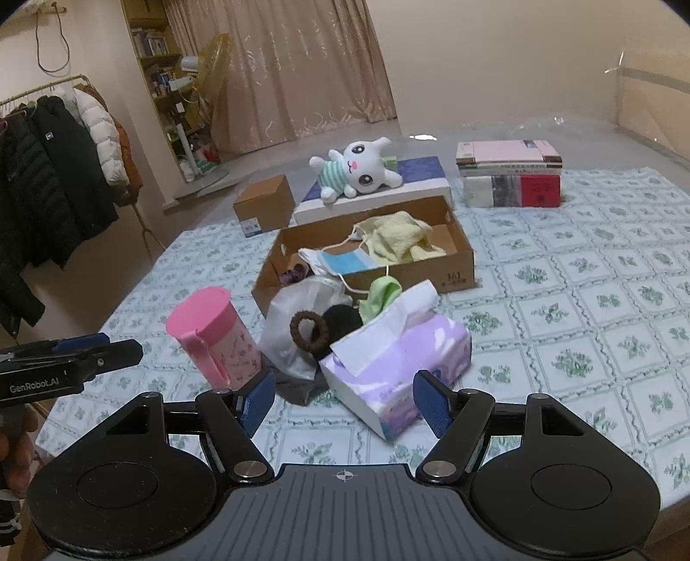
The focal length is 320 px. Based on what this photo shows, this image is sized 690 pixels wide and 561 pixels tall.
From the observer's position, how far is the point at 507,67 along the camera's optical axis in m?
1.03

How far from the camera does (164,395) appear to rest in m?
0.44

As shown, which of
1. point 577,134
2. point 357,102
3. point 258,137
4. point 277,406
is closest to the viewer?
point 277,406

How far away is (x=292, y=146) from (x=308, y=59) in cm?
66.3

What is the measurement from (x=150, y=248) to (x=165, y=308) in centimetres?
133.0

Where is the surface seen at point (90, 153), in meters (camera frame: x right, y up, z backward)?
(-0.988, 0.564, -0.871)

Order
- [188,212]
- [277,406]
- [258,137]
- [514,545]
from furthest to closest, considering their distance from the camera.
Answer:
[258,137] > [188,212] > [277,406] > [514,545]

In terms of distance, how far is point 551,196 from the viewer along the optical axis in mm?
555

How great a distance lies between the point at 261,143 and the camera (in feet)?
7.08

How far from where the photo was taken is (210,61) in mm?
1352

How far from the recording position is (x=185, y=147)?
63.57 inches

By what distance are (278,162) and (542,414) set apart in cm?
176.6

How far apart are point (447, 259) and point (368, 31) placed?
1.93 m

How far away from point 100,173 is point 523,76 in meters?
1.85

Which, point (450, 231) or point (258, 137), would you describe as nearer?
point (450, 231)

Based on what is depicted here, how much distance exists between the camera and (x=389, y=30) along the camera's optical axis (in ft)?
3.40

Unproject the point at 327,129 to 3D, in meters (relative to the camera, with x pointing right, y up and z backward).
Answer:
(-0.114, 1.177, -2.035)

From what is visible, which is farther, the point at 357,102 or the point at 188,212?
the point at 357,102

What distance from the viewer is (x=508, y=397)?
0.980ft

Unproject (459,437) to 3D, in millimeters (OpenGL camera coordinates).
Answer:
(27, -33, -68)

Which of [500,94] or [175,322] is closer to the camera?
[175,322]

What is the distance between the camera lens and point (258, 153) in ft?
6.79

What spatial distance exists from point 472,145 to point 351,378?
661 millimetres
